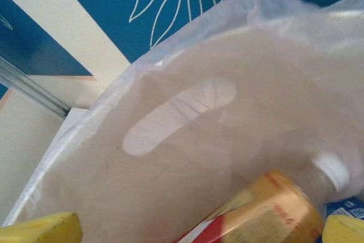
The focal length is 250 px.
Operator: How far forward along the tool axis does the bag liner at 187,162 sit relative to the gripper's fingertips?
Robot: 0.105m
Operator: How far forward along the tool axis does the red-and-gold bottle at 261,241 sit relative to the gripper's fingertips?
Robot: 0.056m
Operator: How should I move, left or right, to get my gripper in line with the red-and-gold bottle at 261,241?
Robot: right
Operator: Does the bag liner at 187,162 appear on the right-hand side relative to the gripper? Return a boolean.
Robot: false
